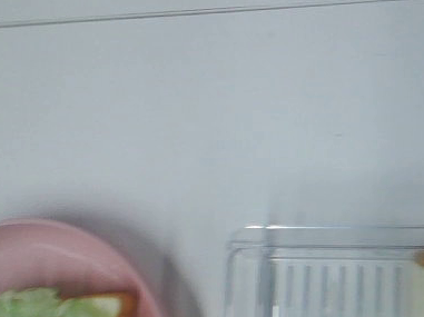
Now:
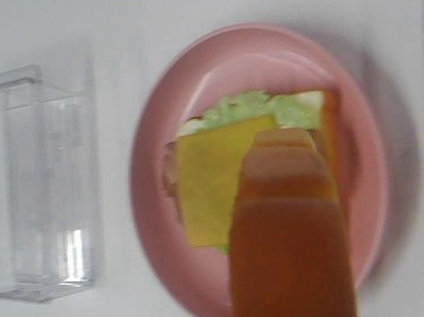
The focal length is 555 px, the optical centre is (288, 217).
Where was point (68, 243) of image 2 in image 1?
out of view
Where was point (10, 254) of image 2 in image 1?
out of view
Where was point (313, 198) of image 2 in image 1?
moved
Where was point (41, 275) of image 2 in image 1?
out of view
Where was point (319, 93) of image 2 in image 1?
[116, 298]
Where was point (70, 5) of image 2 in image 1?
out of view
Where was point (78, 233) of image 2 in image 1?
out of view
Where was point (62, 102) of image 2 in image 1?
out of view
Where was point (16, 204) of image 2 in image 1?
out of view
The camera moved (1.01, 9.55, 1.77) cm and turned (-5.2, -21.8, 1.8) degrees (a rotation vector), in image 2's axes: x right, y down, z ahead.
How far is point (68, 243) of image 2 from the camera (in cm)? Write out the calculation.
In image 1: out of view, so can't triangulate
Estimated depth ≈ 50.7 cm
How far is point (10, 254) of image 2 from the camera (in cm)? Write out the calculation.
In image 1: out of view, so can't triangulate
Estimated depth ≈ 55.5 cm
